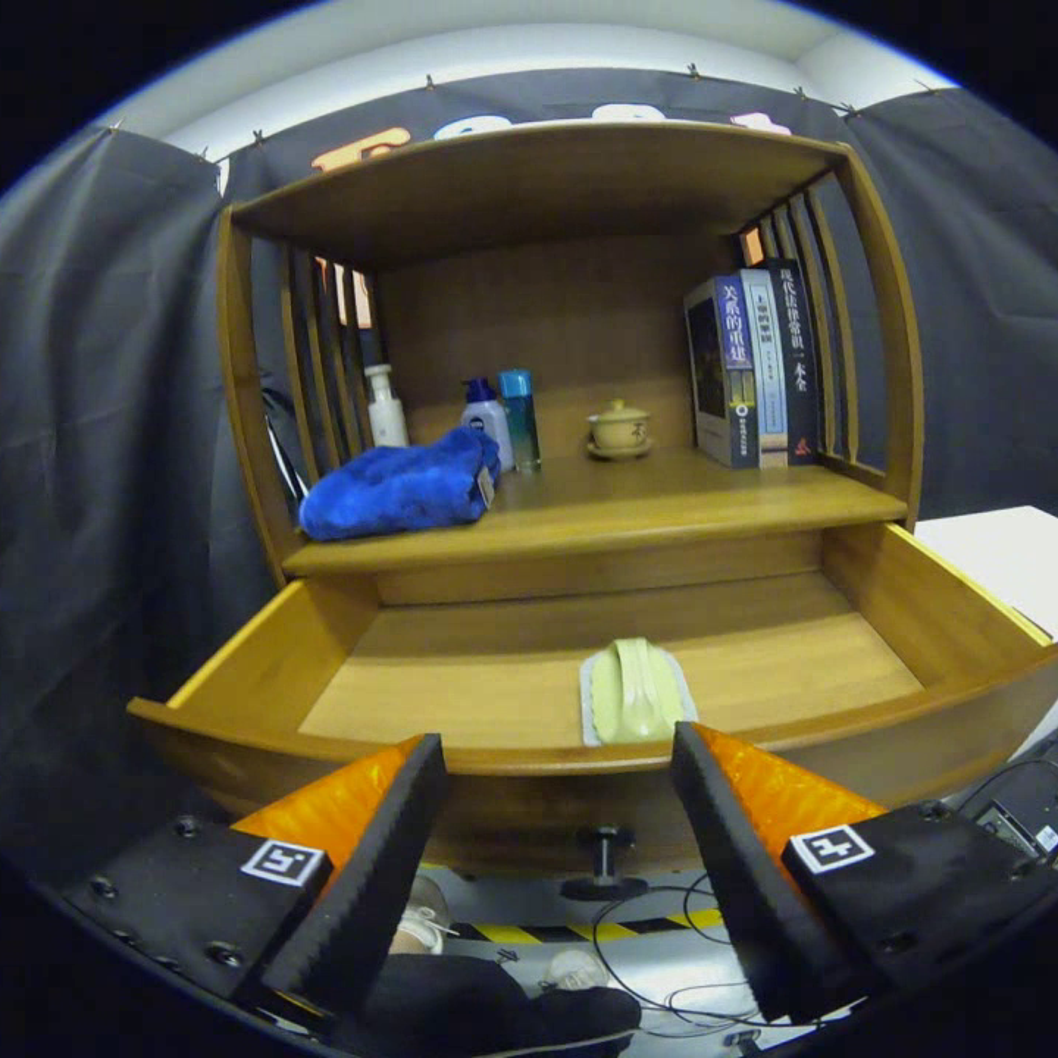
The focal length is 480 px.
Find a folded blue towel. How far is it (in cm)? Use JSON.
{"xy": [400, 488], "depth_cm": 39.2}
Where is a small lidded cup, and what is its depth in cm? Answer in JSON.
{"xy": [619, 429], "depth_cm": 58.5}
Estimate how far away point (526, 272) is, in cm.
58.6
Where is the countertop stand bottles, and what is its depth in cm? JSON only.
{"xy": [498, 420], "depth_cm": 59.3}
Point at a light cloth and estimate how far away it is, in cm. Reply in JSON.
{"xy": [635, 691], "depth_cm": 31.3}
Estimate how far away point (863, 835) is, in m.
0.059
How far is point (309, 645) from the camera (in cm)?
37.2
